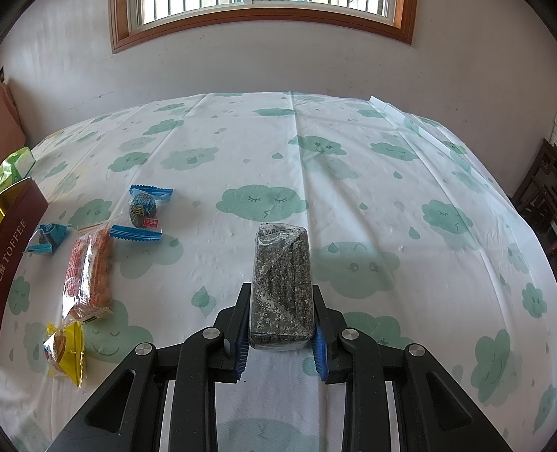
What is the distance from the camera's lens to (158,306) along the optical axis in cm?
11.9

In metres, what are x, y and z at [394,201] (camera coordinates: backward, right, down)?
(-0.191, 0.109, -0.024)

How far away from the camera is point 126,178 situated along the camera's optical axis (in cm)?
20.8

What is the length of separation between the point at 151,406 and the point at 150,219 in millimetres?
138

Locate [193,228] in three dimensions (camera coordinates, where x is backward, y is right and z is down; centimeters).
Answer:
(-16.2, -6.4, 0.2)

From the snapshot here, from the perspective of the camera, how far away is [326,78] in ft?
2.88

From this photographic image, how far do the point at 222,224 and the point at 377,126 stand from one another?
0.30m

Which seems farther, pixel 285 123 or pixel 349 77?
pixel 349 77

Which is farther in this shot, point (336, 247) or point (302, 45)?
point (302, 45)

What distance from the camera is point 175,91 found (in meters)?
0.94

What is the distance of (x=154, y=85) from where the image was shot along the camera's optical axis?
2.968ft

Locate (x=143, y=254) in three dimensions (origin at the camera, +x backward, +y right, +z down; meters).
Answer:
(-0.144, -0.100, 0.020)

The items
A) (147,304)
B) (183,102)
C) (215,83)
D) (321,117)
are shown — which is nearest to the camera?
(147,304)

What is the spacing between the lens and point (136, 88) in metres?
0.90

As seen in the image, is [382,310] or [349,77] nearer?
[382,310]

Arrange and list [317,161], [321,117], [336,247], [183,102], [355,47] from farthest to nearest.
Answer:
[355,47] → [183,102] → [321,117] → [317,161] → [336,247]

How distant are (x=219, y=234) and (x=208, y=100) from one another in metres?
0.35

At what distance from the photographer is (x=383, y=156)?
0.25 m

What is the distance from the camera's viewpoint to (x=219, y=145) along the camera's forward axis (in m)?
0.25

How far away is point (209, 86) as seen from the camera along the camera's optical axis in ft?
3.06

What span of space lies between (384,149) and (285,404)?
28.9 centimetres

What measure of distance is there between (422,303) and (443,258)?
5.2 centimetres
